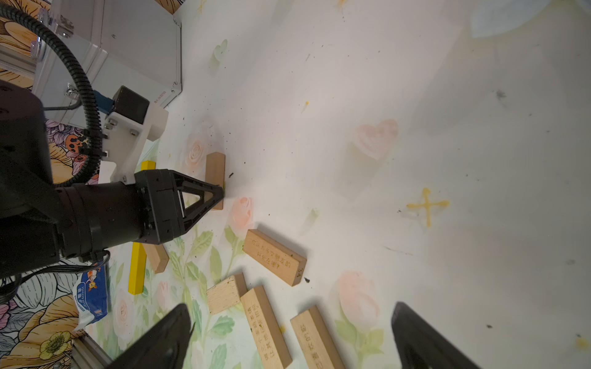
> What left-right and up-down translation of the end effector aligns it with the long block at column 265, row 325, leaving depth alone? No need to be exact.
3 cm left; 12 cm down
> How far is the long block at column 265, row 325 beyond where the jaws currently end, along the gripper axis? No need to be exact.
7 cm
